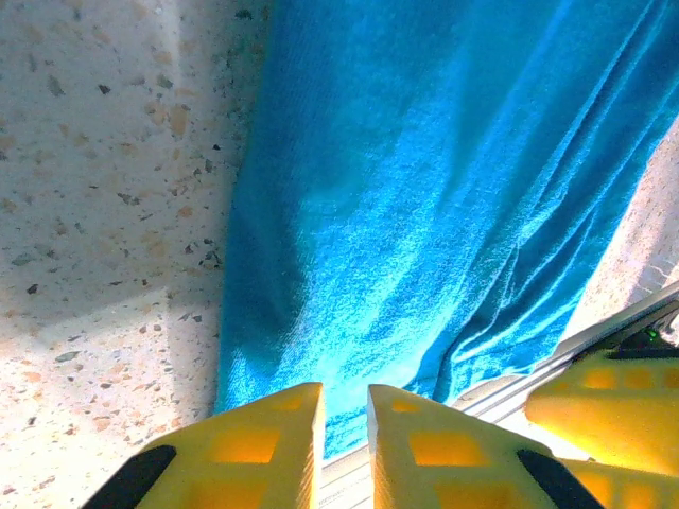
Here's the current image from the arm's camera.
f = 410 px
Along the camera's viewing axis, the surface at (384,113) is 9.8 centimetres out.
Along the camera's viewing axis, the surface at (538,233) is 18.1 centimetres out.
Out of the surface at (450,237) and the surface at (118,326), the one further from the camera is the surface at (450,237).
